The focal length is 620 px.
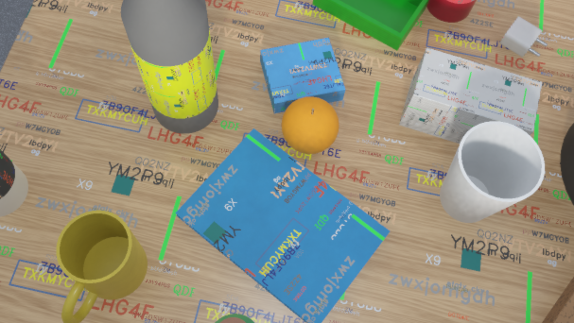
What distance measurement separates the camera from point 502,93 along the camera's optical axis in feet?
2.153

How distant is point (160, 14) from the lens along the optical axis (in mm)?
512

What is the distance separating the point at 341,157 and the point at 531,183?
207mm

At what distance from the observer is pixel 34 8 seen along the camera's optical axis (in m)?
0.761

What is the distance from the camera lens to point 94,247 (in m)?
0.648

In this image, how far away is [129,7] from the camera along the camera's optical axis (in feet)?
1.712

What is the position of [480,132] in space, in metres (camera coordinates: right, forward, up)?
(0.194, 0.613, 0.029)

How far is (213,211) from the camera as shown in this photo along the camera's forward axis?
662 mm

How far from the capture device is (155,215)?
668 mm

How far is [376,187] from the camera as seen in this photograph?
69.1 cm

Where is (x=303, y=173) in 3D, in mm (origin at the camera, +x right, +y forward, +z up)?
(18, 682, -13)

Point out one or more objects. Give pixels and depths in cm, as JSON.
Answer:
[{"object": "cup", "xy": [493, 170], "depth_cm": 66.7}, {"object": "box", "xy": [466, 97], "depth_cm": 65.3}]
